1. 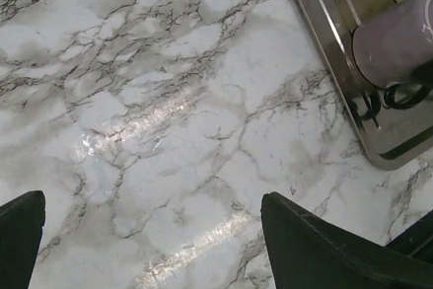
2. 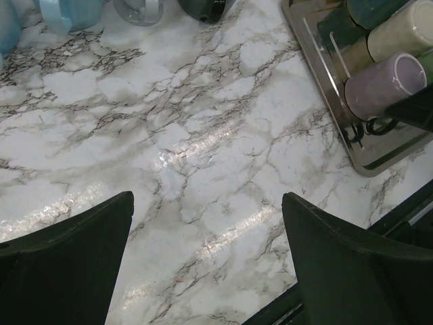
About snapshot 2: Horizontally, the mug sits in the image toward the right.
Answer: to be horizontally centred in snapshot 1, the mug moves left.
